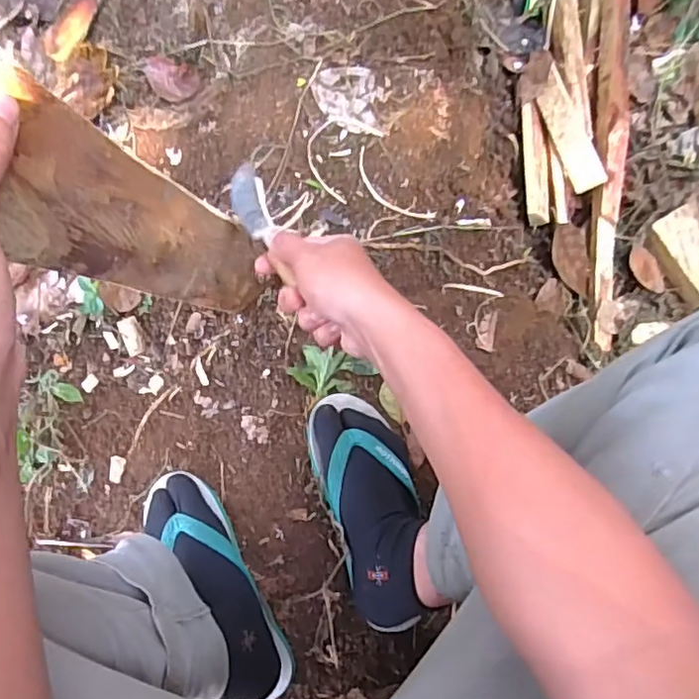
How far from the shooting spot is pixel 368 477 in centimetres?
62.2

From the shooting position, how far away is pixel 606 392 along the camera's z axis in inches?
15.09

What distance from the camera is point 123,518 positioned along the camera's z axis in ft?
2.228

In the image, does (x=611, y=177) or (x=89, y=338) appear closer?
(x=89, y=338)

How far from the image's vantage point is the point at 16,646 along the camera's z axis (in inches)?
9.95

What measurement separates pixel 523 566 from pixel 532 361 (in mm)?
494

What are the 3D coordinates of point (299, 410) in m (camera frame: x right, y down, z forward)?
(-0.060, 0.074, 0.684)

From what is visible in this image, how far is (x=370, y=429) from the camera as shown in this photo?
2.144ft

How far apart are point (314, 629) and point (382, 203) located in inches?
19.65

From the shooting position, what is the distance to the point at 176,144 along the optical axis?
76.3 cm

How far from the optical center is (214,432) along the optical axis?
2.247 ft

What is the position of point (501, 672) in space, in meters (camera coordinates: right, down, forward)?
(0.094, 0.203, 0.359)

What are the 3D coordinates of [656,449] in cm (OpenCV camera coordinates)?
(16.7, 5.7, 33.3)

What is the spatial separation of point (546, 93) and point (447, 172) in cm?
23.7

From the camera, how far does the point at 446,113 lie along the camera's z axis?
0.785 meters

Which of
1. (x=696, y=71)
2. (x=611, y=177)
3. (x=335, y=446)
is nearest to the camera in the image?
(x=335, y=446)

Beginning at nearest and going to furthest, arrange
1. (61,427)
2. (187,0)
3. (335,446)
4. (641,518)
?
(641,518) < (335,446) < (61,427) < (187,0)

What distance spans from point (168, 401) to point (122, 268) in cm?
29.1

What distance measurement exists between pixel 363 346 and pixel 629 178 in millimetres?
694

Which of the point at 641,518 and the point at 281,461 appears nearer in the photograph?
the point at 641,518

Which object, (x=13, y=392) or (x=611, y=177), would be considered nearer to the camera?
(x=13, y=392)

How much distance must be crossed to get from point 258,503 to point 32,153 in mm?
454

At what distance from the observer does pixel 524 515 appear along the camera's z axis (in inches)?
12.26
